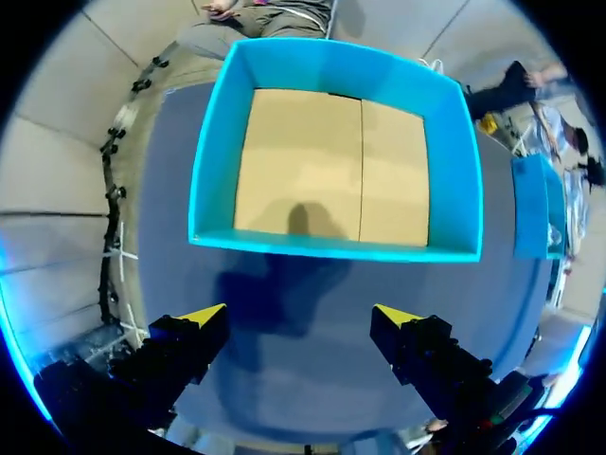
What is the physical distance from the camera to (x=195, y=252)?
0.330 metres

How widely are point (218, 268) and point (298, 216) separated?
0.170 metres

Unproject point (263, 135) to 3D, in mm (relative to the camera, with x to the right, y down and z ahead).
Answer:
(-66, -171, 320)

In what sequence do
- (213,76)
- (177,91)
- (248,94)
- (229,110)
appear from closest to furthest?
1. (229,110)
2. (248,94)
3. (177,91)
4. (213,76)

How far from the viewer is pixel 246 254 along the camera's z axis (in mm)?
330

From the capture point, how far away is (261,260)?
0.331 m

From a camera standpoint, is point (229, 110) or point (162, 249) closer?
point (229, 110)

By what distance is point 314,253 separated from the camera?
0.635 ft

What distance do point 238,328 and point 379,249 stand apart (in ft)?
0.953

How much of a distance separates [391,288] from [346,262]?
107 millimetres

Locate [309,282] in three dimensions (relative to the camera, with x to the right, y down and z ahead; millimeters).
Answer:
(13, 87, 334)

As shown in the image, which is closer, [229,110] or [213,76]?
[229,110]

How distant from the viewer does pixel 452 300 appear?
1.117 ft

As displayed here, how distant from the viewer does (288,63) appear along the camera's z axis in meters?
0.240

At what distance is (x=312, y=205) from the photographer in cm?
32.7

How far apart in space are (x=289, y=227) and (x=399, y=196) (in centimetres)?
20.5

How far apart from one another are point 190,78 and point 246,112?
1.461m

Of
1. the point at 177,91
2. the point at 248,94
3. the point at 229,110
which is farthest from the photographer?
the point at 177,91

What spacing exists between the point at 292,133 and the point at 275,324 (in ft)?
1.127

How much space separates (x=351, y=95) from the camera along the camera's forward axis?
31.2 centimetres

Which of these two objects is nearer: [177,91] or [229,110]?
[229,110]

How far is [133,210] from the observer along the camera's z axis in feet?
3.514

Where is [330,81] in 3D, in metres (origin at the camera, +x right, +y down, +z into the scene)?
(0.053, -0.266, 0.281)
